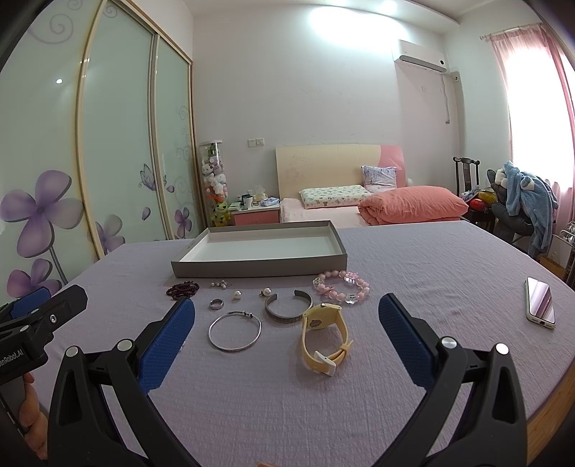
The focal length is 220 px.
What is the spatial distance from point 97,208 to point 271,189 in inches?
70.22

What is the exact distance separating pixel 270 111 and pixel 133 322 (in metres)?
2.340

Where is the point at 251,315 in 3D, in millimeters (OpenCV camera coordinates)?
(-47, 108, 276)

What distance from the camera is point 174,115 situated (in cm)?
164.9

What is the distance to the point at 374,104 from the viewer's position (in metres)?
2.097

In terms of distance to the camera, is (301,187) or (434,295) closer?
(434,295)

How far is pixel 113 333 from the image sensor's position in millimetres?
226

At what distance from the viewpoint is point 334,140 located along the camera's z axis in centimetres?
223.1

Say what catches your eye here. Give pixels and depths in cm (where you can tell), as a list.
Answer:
- lilac cloth [323,413]: 14.1 cm
- grey tray [259,268]: 36.7 cm
- phone [541,302]

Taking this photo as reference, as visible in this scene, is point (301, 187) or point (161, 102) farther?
point (301, 187)

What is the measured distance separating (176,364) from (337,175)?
2.313m

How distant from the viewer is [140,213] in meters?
1.233

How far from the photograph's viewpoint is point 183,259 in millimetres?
425

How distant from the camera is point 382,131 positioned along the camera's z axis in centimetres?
219.9

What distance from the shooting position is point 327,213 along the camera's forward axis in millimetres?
1763

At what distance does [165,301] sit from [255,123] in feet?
7.355

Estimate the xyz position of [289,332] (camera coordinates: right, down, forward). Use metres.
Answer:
(0.003, 0.119, 0.248)

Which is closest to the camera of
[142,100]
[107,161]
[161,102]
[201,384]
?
[201,384]
